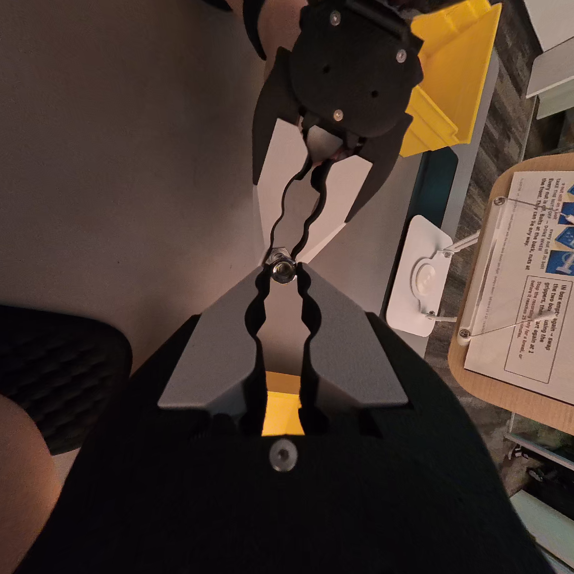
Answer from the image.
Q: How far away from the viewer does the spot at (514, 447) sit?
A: roughly 3045 mm
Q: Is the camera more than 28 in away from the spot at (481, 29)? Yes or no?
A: no
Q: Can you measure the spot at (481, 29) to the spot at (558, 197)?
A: roughly 285 mm
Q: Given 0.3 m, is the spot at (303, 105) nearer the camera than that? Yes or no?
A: yes
